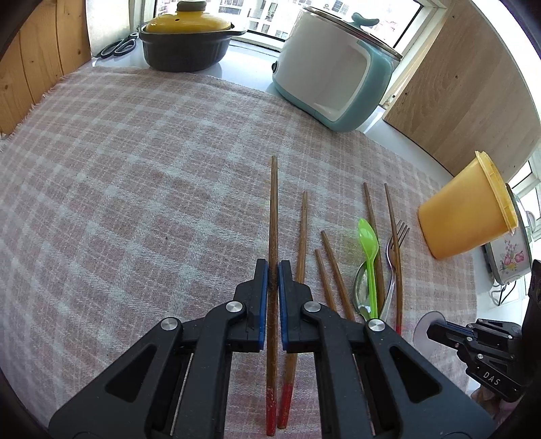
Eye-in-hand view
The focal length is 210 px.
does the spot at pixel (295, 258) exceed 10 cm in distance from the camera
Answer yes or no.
Yes
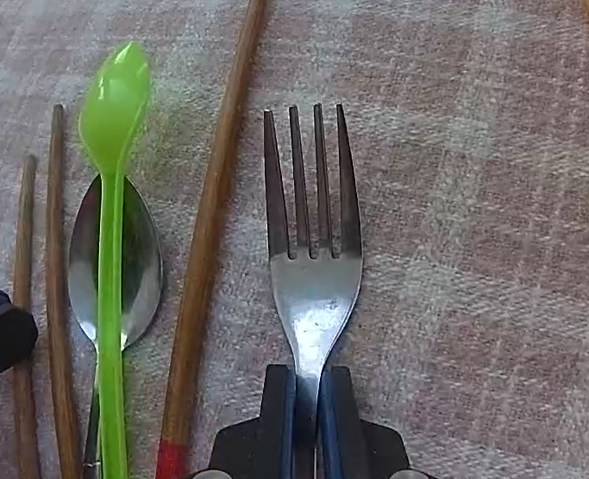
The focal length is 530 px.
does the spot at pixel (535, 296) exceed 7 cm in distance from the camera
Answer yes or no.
Yes
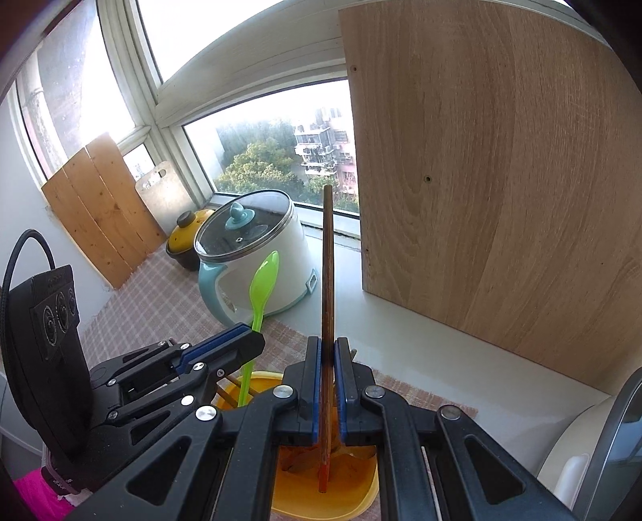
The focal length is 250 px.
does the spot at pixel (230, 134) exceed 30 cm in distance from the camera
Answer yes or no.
Yes
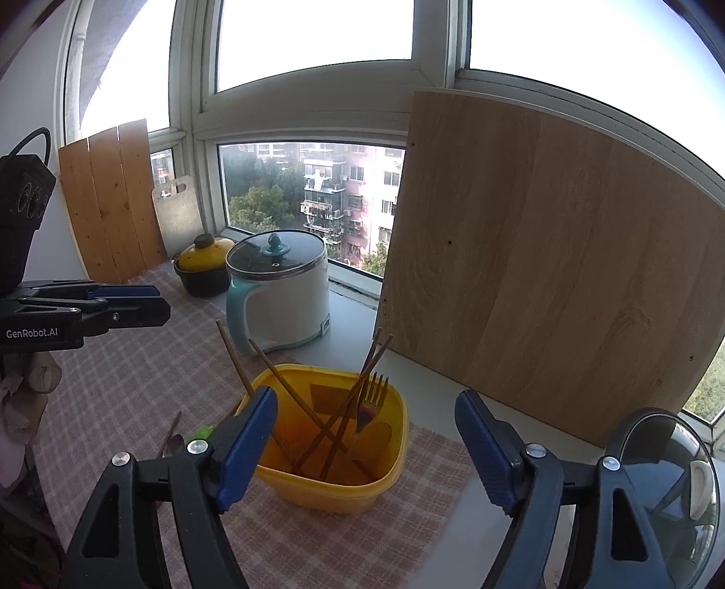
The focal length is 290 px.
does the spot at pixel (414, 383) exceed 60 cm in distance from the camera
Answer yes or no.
No
